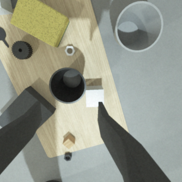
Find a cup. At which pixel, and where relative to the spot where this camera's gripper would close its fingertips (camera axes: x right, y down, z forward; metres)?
(67, 85), offset (-0.033, -0.035, 0.177)

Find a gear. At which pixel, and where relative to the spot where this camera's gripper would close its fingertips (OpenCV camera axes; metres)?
[25,49], offset (-0.115, -0.110, 0.136)

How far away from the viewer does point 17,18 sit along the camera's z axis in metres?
0.252

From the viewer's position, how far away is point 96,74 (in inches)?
12.66

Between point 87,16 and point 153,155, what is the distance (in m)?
0.390

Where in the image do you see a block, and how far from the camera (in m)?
(94, 95), 0.295 m

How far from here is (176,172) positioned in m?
0.406

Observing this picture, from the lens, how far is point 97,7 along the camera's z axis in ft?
0.942

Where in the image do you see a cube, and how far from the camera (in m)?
(69, 141), 0.342 m

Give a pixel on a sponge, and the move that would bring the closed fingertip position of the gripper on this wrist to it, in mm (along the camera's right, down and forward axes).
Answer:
(40, 21), offset (-73, -153, 109)

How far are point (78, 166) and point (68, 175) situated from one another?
0.139 ft

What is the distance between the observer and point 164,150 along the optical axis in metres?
0.385

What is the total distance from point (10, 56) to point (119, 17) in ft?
0.809

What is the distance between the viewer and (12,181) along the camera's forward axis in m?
0.403

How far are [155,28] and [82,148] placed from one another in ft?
1.068

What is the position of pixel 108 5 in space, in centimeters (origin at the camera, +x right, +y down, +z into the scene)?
(3.6, -17.7, 28.7)

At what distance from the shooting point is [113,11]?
290 mm

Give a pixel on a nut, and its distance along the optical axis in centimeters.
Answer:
(67,48), 29.5 centimeters

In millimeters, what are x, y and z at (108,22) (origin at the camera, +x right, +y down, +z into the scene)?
(37, -146, 296)

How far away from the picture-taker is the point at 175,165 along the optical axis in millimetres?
399
